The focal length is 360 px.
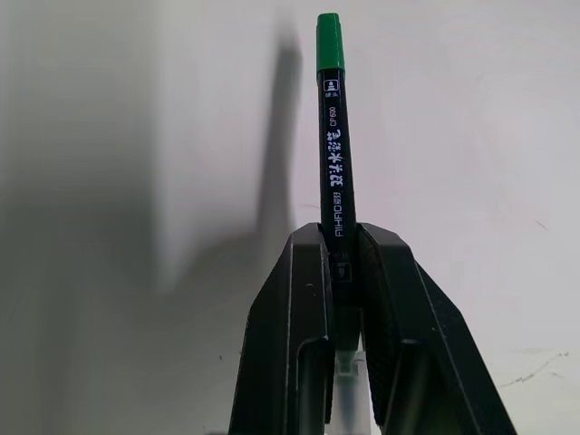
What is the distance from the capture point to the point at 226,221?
12.3 cm

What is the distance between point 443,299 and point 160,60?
131 millimetres

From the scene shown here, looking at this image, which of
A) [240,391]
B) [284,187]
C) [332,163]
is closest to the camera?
[240,391]

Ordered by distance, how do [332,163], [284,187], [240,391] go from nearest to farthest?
[240,391], [332,163], [284,187]

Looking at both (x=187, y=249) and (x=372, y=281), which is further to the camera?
(x=187, y=249)

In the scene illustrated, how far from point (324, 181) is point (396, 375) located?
50mm

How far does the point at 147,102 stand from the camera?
0.431 feet

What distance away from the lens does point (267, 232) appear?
12.5 centimetres

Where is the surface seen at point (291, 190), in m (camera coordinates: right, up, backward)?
(0.002, 0.010, -0.132)

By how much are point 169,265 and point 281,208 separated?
0.043 meters

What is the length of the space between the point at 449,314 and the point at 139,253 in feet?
0.296

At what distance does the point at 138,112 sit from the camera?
12.9 cm

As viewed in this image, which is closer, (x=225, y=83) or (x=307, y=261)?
(x=307, y=261)

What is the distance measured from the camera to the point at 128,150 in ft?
0.406

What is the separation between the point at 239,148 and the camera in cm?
13.3

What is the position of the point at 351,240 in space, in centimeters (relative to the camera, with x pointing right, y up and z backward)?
(1.6, -0.6, -8.8)

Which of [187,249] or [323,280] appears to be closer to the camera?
[323,280]

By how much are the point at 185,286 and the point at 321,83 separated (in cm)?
7.5

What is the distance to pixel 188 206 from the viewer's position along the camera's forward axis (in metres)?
0.122

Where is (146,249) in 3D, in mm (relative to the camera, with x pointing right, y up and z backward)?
(-44, -10, -114)

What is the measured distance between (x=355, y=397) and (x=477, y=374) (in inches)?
1.35

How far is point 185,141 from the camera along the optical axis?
0.130m

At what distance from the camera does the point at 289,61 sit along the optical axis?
0.149 metres
